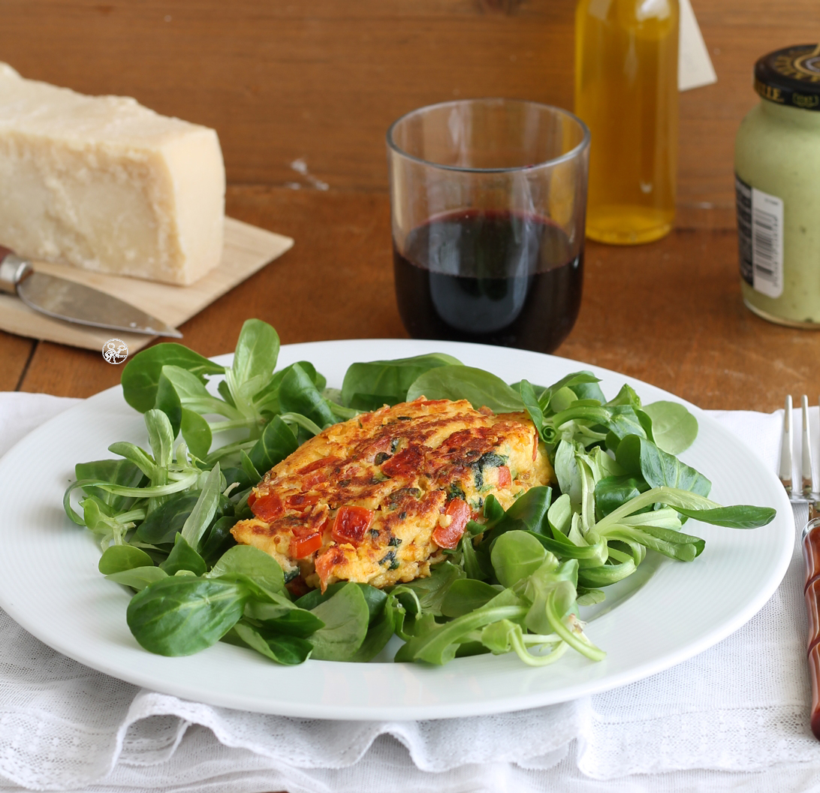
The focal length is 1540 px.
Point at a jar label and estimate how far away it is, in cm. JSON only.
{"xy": [759, 238], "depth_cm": 64.9}
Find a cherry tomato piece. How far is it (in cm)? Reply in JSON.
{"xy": [453, 525], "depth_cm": 47.9}
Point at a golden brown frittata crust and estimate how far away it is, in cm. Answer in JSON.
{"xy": [389, 490], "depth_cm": 48.4}
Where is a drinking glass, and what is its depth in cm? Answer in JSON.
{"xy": [488, 221], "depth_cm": 61.1}
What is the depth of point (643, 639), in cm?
45.0
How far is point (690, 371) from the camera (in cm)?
64.5
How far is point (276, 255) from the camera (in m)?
0.74
